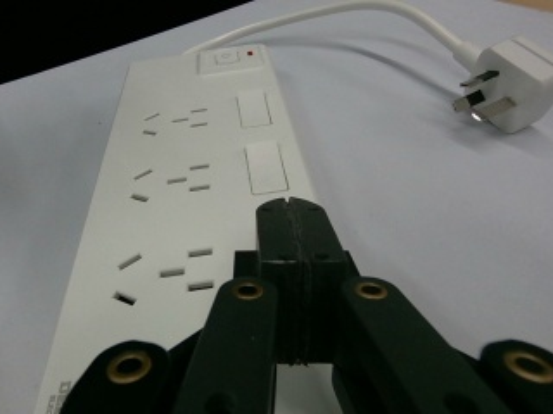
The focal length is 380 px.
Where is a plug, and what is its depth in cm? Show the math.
Pixel: (515, 83)
Edges: (475, 65), (549, 109)
Span in pixels = sqrt((549 - 475)**2 + (109 - 65)**2) = 86 px
Actual span ~ 3.9 cm
Distance from the camera = focal length * actual span / span in pixels = 380 * 3.9 / 86 = 17.2 cm
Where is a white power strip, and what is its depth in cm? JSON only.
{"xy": [203, 157], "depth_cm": 15.8}
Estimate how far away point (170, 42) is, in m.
0.31
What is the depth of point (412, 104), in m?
0.21
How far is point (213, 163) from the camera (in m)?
0.15
